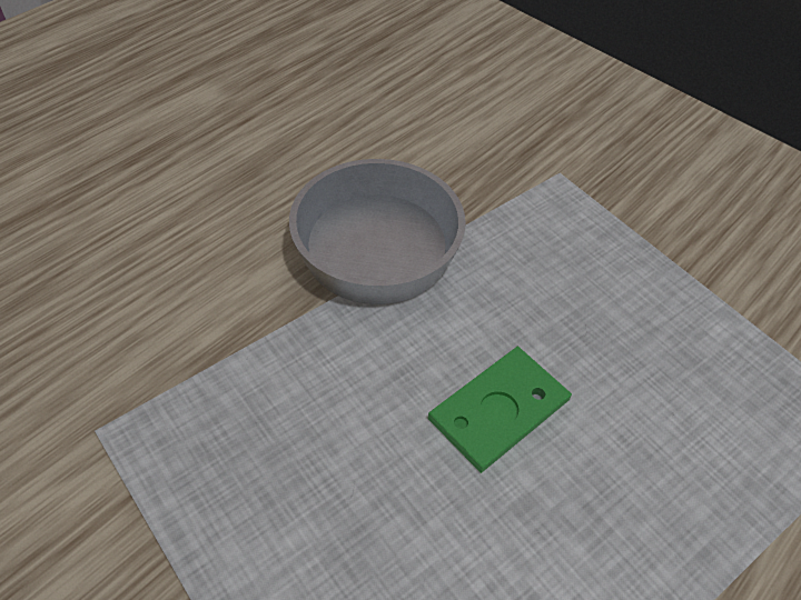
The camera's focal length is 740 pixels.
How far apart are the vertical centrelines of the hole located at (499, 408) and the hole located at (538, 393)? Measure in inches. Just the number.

1

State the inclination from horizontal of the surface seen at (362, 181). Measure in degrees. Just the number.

74

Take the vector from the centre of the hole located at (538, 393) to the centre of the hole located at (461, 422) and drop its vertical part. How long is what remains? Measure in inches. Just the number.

2

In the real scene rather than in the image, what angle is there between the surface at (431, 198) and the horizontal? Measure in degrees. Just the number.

74

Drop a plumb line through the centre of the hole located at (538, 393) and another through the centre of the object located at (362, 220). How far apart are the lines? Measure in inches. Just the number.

6

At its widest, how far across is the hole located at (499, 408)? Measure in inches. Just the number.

1

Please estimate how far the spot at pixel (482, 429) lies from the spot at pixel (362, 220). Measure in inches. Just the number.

7

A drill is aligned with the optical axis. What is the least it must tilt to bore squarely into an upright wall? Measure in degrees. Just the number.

52

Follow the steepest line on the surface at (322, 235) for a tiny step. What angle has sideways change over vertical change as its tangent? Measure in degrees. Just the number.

90

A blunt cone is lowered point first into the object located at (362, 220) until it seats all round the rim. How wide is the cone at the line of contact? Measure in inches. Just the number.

4

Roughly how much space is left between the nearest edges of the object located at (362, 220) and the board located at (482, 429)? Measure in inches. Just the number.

3

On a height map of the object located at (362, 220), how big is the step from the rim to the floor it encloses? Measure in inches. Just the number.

1

